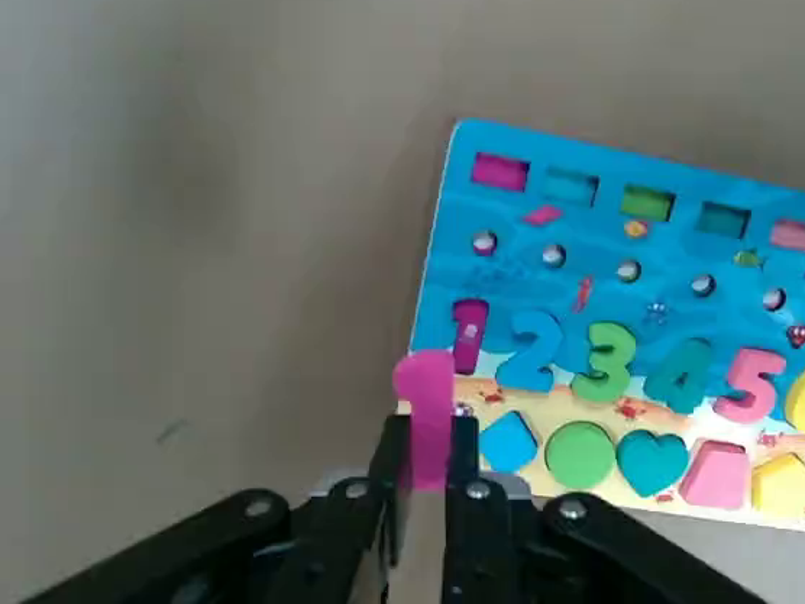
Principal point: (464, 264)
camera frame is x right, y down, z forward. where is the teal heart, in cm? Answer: (9.3, 9.7, 27.8)
